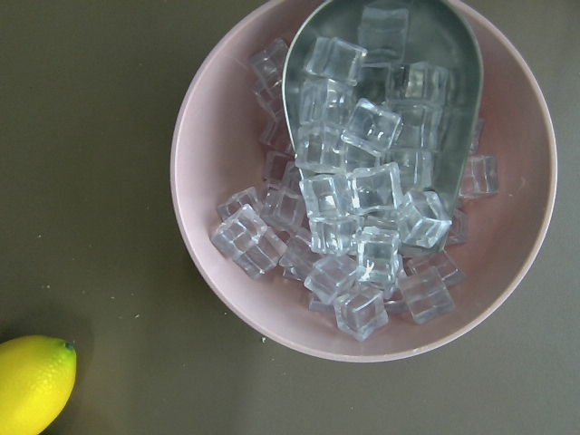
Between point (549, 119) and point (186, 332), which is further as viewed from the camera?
point (186, 332)

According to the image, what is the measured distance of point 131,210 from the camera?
12.73 inches

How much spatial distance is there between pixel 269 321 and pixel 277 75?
0.471 feet

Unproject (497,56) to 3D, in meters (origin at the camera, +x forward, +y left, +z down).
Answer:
(0.219, -0.108, -0.083)

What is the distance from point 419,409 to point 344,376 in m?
0.06

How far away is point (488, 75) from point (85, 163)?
0.29 m

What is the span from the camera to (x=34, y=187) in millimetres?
325

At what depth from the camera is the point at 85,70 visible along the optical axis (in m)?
0.32

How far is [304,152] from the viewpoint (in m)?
0.23

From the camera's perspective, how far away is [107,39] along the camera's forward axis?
321 millimetres

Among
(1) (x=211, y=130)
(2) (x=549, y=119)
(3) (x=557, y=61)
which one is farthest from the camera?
(3) (x=557, y=61)

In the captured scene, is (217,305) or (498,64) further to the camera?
(217,305)

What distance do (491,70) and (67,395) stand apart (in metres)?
0.35

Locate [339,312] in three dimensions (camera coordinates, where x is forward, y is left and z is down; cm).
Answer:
(24.4, -2.8, 5.6)

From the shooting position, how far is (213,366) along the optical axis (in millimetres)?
324

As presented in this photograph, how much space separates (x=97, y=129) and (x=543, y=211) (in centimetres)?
30.6

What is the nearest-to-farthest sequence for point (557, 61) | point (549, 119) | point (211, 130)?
point (549, 119), point (211, 130), point (557, 61)

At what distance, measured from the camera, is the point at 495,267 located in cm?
23.7

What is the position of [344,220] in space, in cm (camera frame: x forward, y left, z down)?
(23.1, -3.0, 0.3)

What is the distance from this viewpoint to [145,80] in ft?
1.05

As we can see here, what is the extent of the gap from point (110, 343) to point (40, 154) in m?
0.16

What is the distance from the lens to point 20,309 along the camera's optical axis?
0.33 m

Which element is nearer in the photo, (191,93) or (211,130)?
(191,93)
